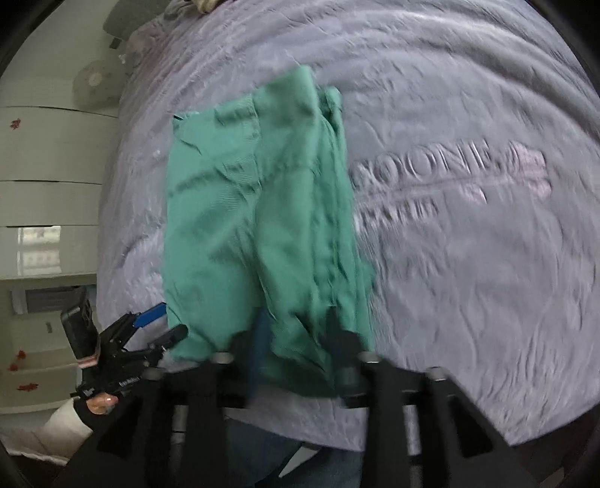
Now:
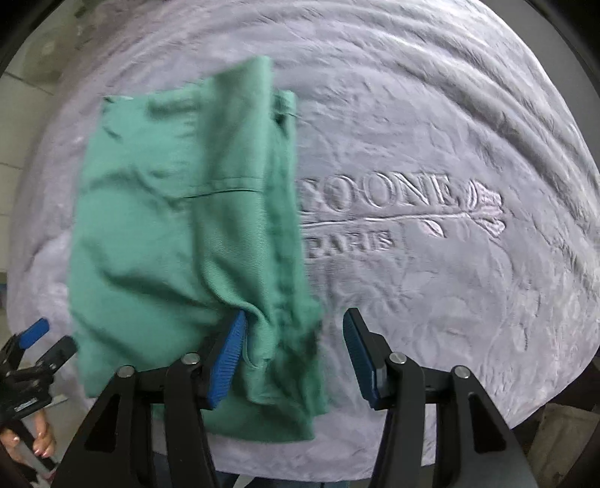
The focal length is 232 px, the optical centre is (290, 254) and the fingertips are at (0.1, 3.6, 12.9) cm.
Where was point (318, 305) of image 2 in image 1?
[372, 269]
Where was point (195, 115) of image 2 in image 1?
[257, 119]
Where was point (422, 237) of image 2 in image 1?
[465, 203]
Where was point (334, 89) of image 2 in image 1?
[370, 77]
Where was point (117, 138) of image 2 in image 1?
[194, 147]
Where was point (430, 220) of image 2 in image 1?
[471, 186]
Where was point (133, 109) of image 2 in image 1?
[203, 121]
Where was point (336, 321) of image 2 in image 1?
[389, 283]
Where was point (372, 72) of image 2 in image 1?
[401, 54]
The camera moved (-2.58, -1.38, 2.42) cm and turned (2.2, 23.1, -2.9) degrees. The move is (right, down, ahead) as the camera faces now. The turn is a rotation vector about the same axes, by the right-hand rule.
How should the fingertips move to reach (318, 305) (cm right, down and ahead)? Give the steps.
Match in image 1: (372, 269)
Lens distortion: too large to triangulate
Depth ≈ 14.2 cm
Right of the camera = (x − centre x) × depth ÷ focal length = (318 − 290) × 14.2 ÷ 232 = 1.7 cm
Down from the camera = (y − centre y) × depth ÷ focal length = (305 − 254) × 14.2 ÷ 232 = 3.1 cm
From the fingertips = (right, down, depth) − fingertips = (1.7, 3.1, 14.2) − (0.1, 3.6, 12.9) = (1.6, -0.5, 1.3) cm
Would closing now pinch that exact spot? maybe
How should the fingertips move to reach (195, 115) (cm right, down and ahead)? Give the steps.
Match in image 1: (257, 119)
Lens distortion: too large to triangulate
Depth ≈ 15.1 cm
Right of the camera ≈ -7.7 cm
Down from the camera ≈ -11.3 cm
From the fingertips = (right, down, depth) − fingertips = (-7.7, -11.3, 15.1) − (0.1, 3.6, 12.9) = (-7.8, -14.9, 2.2) cm
Would closing now pinch that exact spot? no
